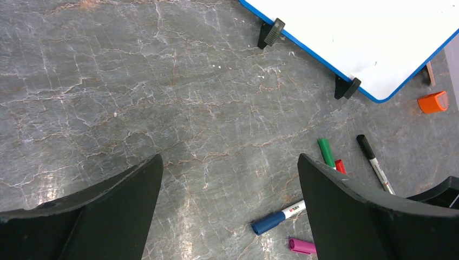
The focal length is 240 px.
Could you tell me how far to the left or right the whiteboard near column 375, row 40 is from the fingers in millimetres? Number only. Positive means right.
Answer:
196
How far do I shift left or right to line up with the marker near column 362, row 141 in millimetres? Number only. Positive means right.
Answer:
204
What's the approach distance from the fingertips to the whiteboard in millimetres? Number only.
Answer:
215
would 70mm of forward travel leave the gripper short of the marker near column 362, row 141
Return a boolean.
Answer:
True
